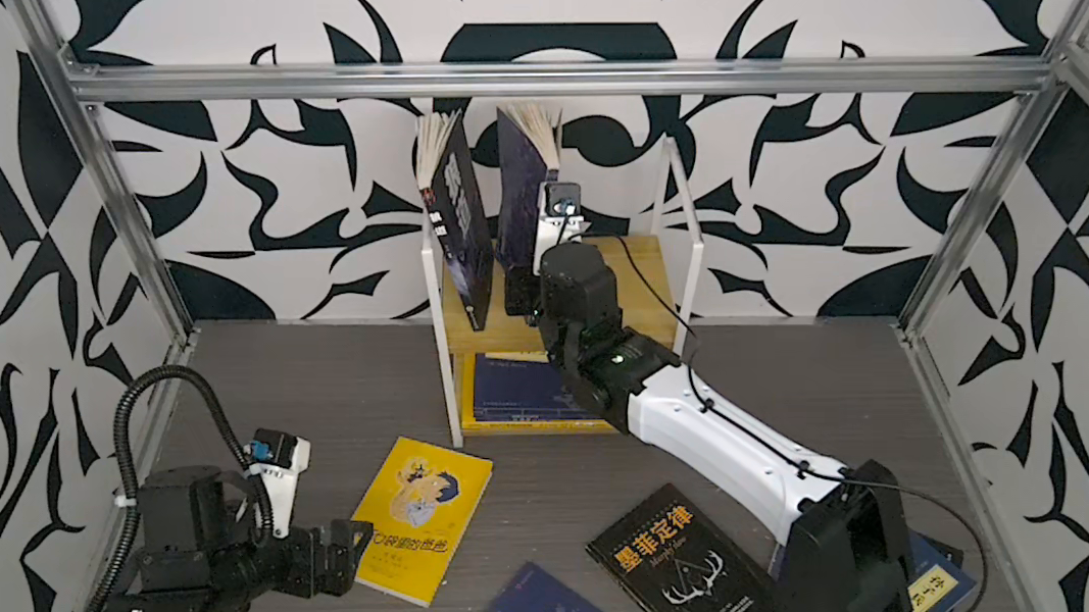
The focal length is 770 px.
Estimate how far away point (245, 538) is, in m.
0.669
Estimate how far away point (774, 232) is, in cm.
116.8
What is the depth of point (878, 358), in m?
1.250
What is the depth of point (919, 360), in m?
1.266
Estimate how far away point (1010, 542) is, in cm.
105.2
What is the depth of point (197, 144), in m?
1.047
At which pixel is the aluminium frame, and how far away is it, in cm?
(1071, 77), 90.7 cm
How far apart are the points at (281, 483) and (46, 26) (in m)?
0.642
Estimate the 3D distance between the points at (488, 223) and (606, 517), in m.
0.410
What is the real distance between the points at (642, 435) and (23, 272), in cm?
73.9
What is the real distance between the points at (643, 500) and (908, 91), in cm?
62.9
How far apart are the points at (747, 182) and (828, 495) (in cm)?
67.6
